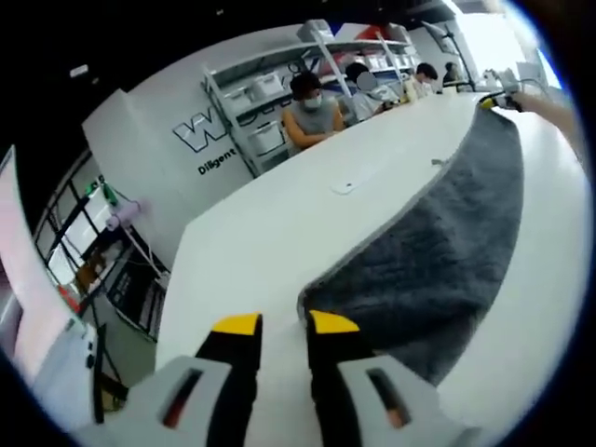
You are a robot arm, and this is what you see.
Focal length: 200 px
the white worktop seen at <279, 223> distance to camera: 41.7cm
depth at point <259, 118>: 221.0cm
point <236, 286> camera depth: 30.3cm
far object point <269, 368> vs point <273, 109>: Point <273, 109>
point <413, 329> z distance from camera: 10.6cm
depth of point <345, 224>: 30.4cm
